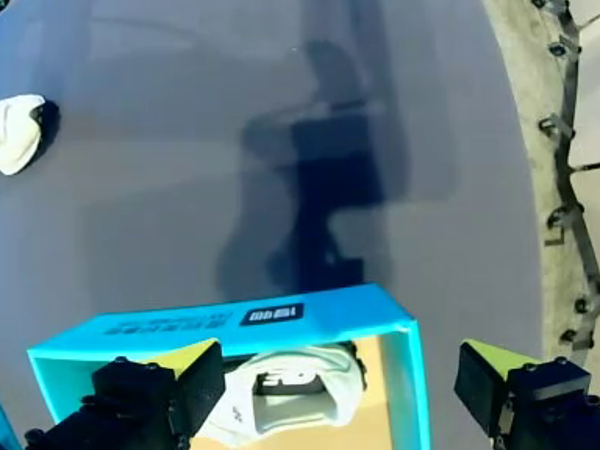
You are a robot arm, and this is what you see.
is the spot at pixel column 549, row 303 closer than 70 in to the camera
yes
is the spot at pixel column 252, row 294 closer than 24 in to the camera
yes
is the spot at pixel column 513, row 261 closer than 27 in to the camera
yes
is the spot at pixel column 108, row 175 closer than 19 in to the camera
yes
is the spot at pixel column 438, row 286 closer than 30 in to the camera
yes
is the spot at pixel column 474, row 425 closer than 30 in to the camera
yes
